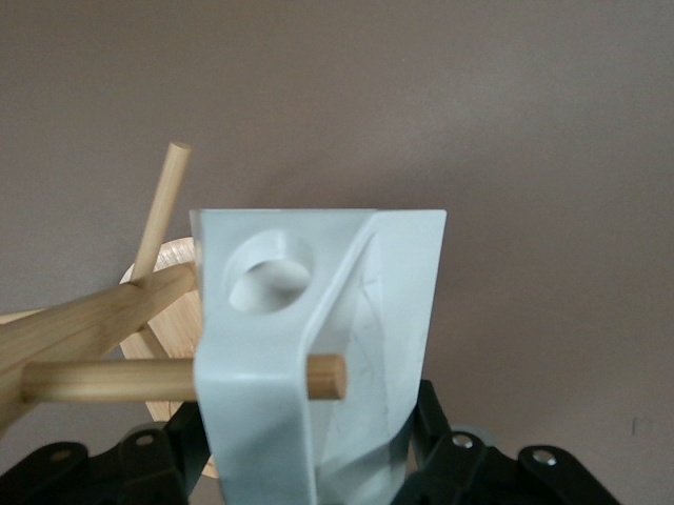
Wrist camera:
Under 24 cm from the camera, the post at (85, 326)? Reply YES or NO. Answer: YES
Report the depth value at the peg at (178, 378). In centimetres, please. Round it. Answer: 9
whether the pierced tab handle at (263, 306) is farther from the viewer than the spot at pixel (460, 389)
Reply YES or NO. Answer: NO
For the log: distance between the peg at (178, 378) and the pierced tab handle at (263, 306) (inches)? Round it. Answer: 1
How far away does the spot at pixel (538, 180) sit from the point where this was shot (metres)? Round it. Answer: 0.41
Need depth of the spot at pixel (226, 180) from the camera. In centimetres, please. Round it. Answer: 35
